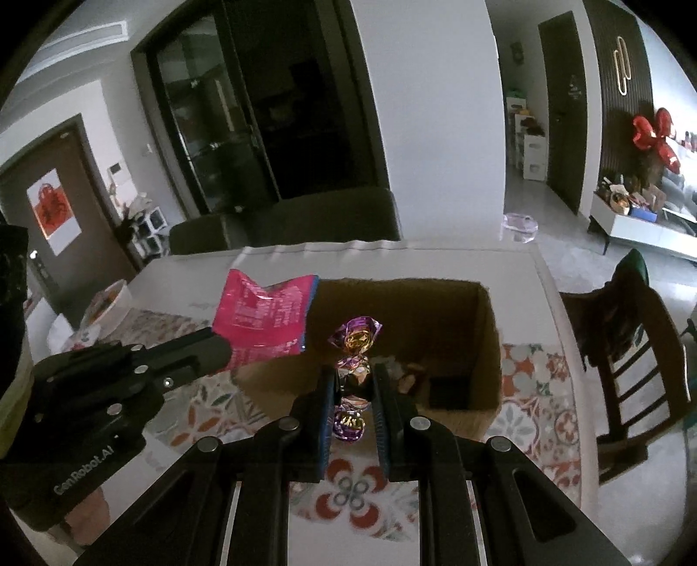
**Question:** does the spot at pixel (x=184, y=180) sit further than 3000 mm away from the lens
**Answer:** No

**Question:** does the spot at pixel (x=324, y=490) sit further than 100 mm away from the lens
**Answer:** Yes

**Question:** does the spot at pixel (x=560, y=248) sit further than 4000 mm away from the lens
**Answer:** No

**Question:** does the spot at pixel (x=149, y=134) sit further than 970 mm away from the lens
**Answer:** Yes

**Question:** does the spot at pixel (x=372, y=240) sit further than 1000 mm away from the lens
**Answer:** No

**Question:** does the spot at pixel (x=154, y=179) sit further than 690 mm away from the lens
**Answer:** Yes

